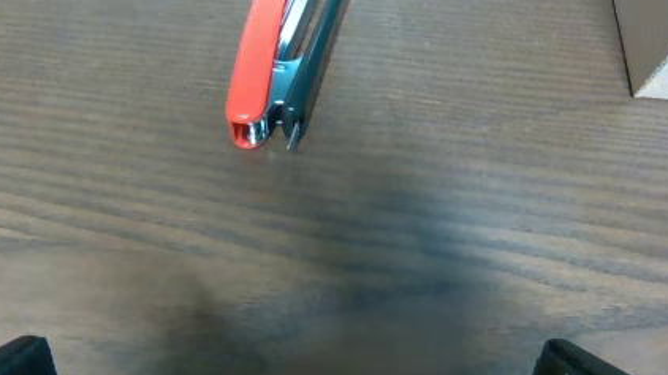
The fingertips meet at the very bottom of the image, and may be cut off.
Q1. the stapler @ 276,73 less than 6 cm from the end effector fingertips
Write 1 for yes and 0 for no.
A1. 0

